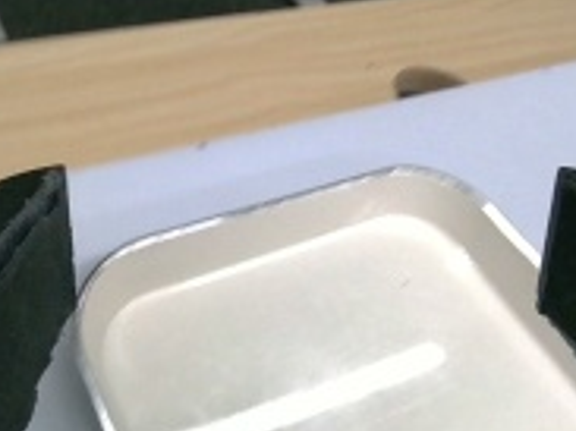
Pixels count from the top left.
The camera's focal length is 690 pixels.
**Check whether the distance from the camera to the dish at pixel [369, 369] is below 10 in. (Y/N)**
Y.

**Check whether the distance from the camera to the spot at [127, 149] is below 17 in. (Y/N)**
Y.

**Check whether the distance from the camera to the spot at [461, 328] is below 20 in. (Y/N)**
Y.

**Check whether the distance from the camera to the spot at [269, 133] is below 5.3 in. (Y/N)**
N.

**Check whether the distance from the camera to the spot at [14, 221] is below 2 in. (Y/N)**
N.

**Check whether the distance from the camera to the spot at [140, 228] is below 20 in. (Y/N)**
Y.

